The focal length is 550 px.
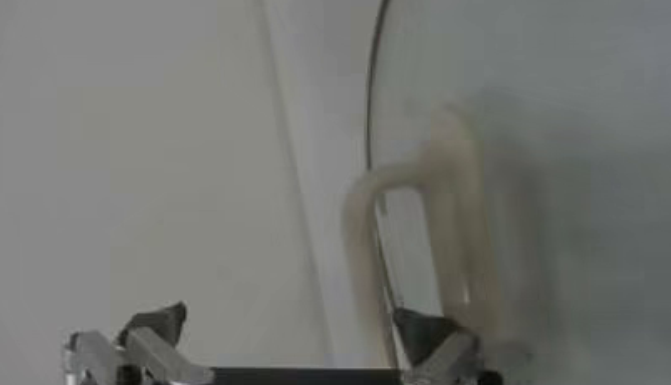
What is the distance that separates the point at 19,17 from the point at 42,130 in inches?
4.14

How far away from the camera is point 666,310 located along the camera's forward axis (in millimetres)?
173

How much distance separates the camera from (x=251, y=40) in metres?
0.52

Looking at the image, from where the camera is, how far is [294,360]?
0.53 metres

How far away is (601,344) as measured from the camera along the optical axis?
202 mm

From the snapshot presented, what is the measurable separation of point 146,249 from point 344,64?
0.27 metres

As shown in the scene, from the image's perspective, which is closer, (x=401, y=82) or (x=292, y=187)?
(x=401, y=82)

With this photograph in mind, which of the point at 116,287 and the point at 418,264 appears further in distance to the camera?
the point at 116,287

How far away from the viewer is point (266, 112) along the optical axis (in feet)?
1.71

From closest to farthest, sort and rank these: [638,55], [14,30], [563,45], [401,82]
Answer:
1. [638,55]
2. [563,45]
3. [401,82]
4. [14,30]

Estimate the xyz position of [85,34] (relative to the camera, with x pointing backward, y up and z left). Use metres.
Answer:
(-0.481, 0.146, 0.231)

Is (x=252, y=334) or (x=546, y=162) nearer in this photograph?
(x=546, y=162)

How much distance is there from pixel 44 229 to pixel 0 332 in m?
0.10

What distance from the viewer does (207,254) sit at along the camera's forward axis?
51.1cm

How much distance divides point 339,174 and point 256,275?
16.6cm

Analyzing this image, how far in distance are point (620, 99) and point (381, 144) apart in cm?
16.8

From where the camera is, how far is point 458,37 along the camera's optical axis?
0.24 metres

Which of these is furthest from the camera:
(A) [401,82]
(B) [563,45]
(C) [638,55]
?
(A) [401,82]

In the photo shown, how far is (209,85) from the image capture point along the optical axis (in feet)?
1.68

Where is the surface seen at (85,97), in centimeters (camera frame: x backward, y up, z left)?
(-48.2, 8.8, 23.0)

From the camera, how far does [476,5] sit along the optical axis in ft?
0.73

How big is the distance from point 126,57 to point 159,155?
97 millimetres

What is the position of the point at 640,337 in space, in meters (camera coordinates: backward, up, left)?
(-0.186, -0.046, -0.096)
